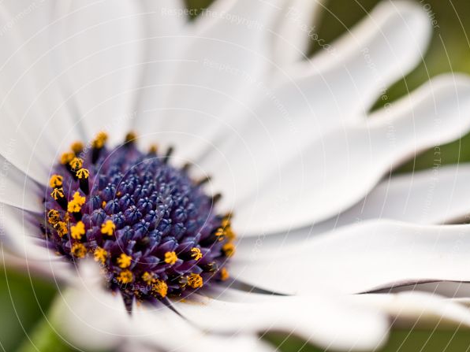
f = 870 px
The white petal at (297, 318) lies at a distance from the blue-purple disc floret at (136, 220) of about 1.3 cm.
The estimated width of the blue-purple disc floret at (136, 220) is 1.4 cm.
